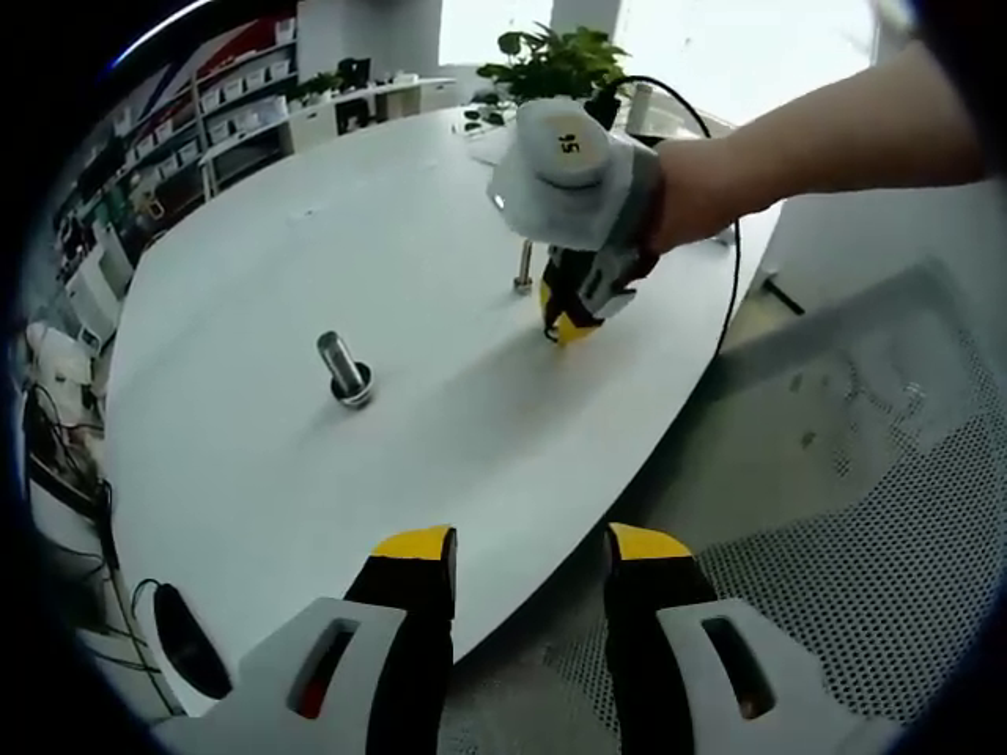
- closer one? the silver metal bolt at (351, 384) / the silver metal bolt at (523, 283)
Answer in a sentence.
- Looking at the silver metal bolt at (351, 384) and the silver metal bolt at (523, 283), what sits nearer the lens is the silver metal bolt at (351, 384).
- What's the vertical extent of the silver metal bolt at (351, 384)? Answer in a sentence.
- As it sits, the silver metal bolt at (351, 384) is 2.7 in tall.
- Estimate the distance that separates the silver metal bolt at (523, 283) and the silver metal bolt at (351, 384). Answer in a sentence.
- As the crow flies, the silver metal bolt at (523, 283) to the silver metal bolt at (351, 384) is 7.5 in.
